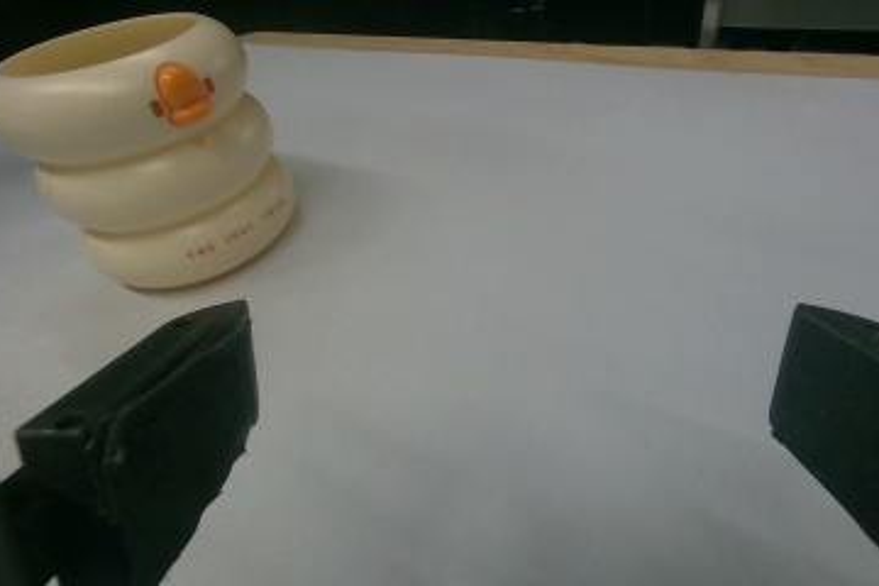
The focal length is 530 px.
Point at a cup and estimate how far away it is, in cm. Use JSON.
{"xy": [118, 103], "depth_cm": 19.1}
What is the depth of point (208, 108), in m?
0.208
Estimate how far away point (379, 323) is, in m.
0.214
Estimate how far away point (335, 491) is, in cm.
16.1
